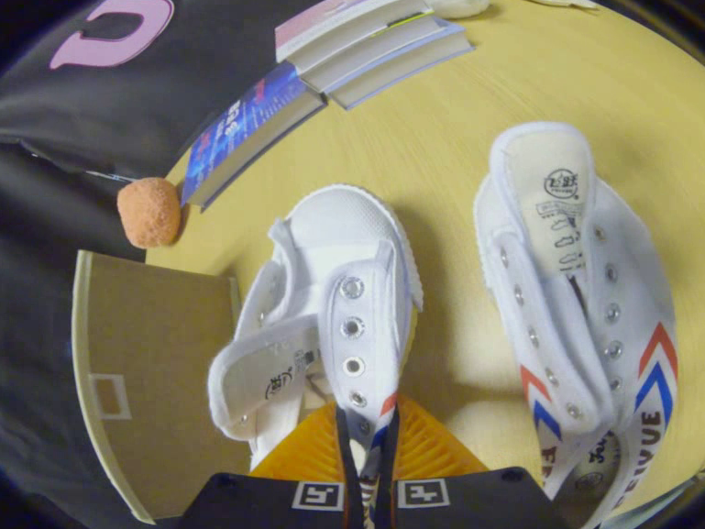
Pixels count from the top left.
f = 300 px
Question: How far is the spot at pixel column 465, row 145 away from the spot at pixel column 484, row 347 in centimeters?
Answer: 16.8 centimetres

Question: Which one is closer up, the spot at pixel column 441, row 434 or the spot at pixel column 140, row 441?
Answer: the spot at pixel column 441, row 434

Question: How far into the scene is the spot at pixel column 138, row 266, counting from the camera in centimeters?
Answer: 21.6 centimetres

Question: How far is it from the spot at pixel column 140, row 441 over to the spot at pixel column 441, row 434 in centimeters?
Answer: 21.6 centimetres

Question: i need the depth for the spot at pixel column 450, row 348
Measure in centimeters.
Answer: 17.7 centimetres

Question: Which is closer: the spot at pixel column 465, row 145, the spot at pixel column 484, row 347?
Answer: the spot at pixel column 484, row 347

